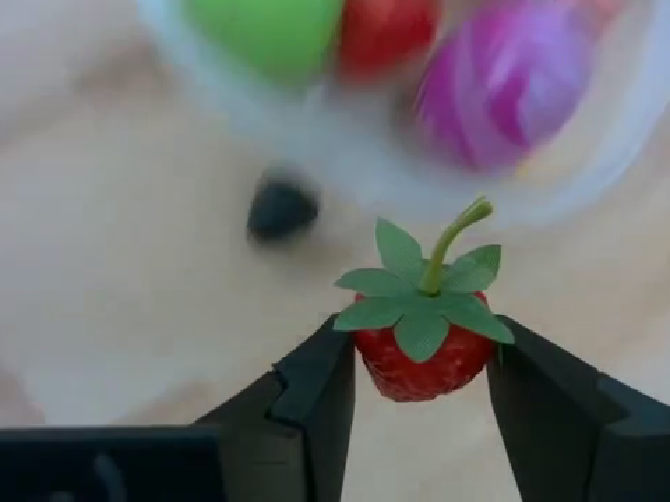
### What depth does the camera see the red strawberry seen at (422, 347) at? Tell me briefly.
8.6 centimetres or so.

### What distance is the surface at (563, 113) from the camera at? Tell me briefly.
Estimated at 14.1 centimetres.

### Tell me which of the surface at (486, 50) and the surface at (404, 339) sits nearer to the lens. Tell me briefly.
The surface at (404, 339), I think.

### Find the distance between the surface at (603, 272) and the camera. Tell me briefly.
20.8 centimetres, roughly.

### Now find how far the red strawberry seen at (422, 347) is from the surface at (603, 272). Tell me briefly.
Around 16.7 centimetres, point to point.

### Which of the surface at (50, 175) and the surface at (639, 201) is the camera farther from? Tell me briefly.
The surface at (639, 201).

